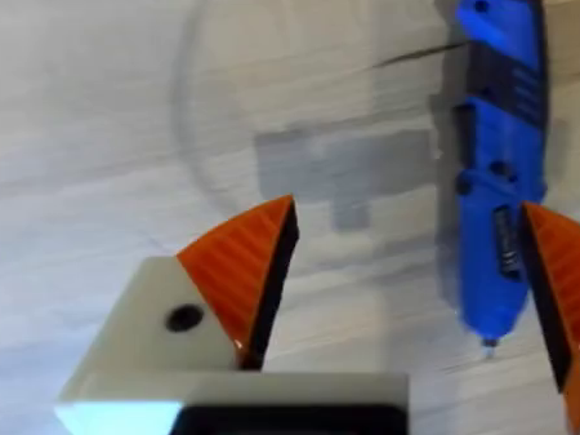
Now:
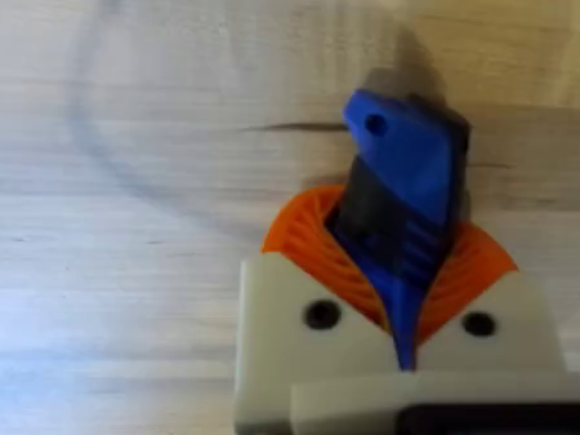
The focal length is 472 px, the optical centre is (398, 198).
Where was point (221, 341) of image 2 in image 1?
[364, 244]
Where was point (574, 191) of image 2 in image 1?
out of view
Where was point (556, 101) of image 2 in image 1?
out of view
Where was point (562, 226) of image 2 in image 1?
out of view
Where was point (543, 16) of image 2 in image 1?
out of view
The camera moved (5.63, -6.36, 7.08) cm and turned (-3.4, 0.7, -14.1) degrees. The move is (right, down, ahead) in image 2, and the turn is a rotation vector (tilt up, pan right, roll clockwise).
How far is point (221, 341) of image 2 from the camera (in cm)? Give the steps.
In image 1: (364, 244)
Lens distortion: small
Without the rotation = (364, 244) rotated by (3.4, -0.7, 14.1) degrees = (352, 206)
Parallax in y = 206 - 341 = -135 px
Pixels from centre = 206 - 198 = 8 px
Depth = (focal length * move down - pixels from centre * move ahead) / parallax = (472 * (-6.36) - 8 * 7.08) / (-135) = (-3001.92 - 56.64) / (-135) = -3058.56 / (-135) = 22.7 cm
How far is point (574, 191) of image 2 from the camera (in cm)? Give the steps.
In image 1: out of view, so can't triangulate
Estimated depth ≈ 20.4 cm
